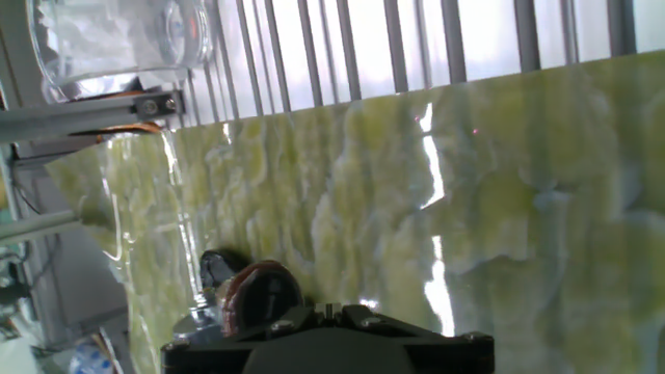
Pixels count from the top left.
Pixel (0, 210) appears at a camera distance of 1747 millimeters.
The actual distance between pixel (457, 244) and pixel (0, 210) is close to 1975 millimeters.
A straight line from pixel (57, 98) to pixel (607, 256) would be 684 millimeters long.
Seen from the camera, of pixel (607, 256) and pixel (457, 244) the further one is pixel (457, 244).
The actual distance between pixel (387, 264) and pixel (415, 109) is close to 110 millimeters.
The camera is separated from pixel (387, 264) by 323 millimeters.
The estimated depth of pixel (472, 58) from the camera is 247 millimeters.
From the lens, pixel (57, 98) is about 650 millimeters away.
